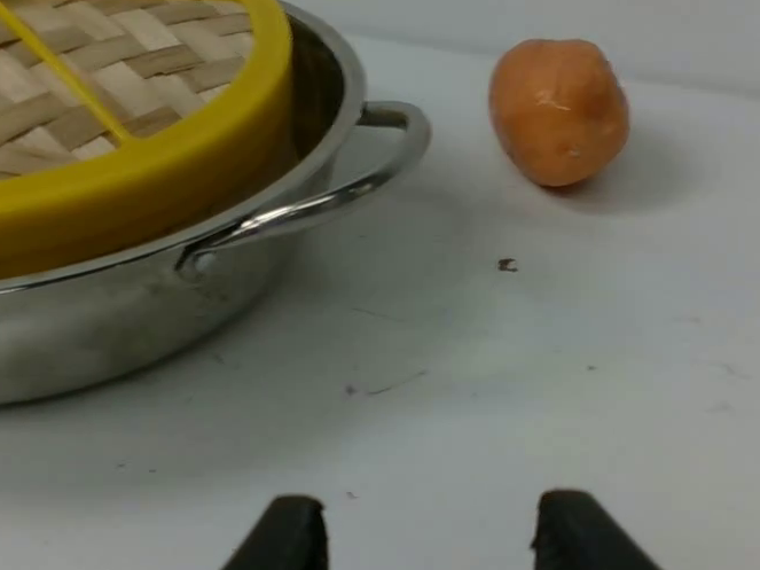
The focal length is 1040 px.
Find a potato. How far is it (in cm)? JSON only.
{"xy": [558, 101], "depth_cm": 41.1}
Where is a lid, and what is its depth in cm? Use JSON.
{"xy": [64, 64], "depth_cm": 33.1}
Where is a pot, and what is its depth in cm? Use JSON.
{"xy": [29, 336], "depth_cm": 29.7}
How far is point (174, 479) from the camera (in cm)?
32.0
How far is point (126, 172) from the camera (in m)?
0.29
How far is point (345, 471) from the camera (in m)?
0.32
